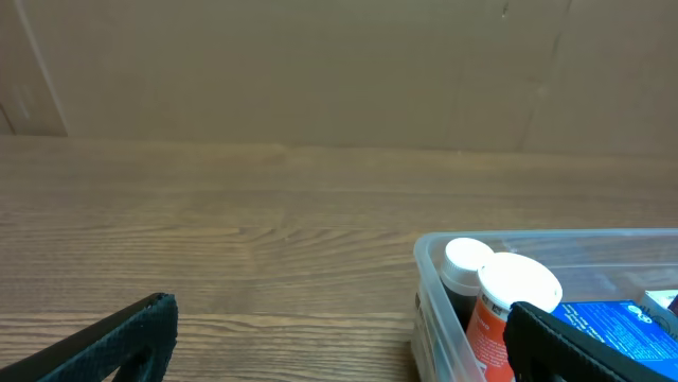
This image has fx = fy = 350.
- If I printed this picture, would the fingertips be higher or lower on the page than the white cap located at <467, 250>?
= lower
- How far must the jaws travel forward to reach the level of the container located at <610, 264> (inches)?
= 5.9
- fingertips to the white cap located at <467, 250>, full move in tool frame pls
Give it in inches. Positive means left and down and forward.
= [-3.0, 1.9, 3.8]
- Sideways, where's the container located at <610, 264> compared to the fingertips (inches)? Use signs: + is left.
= -8.6
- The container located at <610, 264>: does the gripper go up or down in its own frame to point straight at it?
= down
